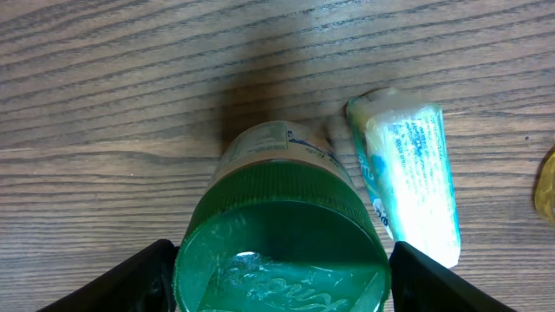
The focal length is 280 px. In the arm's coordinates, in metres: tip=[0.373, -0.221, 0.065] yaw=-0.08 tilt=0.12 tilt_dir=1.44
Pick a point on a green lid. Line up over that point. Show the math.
Green lid: pixel (282, 252)
Going straight down, the gripper lands at: (275, 256)
Gap right in the picture ≈ 0.002 m
Gap up in the picture ≈ 0.013 m
Picture right, in the arm's axes = (cos(yaw), sin(yaw)) = (cos(-0.08), sin(-0.08)) = (0.997, -0.080)
Picture up, in the arm's axes = (-sin(yaw), cos(yaw)) = (0.080, 0.997)
Move = gap right × picture right + gap up × picture up = 0.002 × (0.997, -0.080) + 0.013 × (0.080, 0.997) = (0.003, 0.013) m
New position = tip + move = (0.373, -0.221) + (0.003, 0.013) = (0.376, -0.208) m
Length of the move = √(0.003² + 0.013²) = 0.013 m
Lined up already (within 0.02 m)? 0.013 < 0.02, so yes
